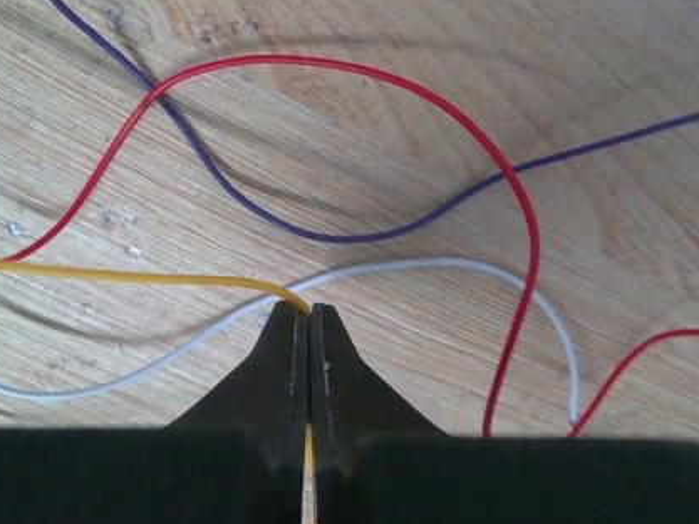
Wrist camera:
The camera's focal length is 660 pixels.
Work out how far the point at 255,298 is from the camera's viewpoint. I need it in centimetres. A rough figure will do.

The depth is 17 cm.

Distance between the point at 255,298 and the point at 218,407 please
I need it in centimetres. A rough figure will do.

roughly 9 cm

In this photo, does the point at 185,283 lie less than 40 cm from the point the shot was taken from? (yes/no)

Yes.

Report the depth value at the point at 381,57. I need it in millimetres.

Roughly 150 mm.

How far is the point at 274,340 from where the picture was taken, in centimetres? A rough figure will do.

That's 12 cm.

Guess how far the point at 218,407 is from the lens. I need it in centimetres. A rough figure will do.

It's roughly 9 cm from the lens.

